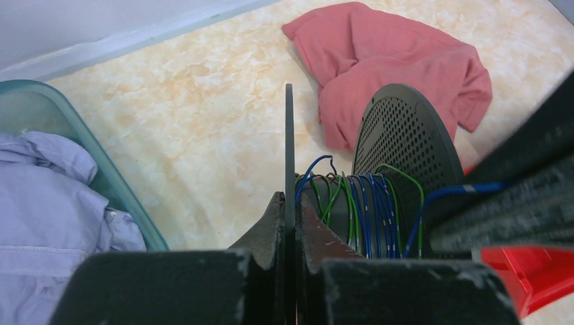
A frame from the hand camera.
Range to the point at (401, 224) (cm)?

15.3 cm or so.

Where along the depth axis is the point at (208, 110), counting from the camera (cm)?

Close to 44.7 cm.

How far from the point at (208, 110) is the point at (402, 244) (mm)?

371 mm or so.

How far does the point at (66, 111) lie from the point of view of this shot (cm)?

Around 34.9 cm.

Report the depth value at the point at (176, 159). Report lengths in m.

Roughly 0.420 m.

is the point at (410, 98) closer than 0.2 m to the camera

Yep.

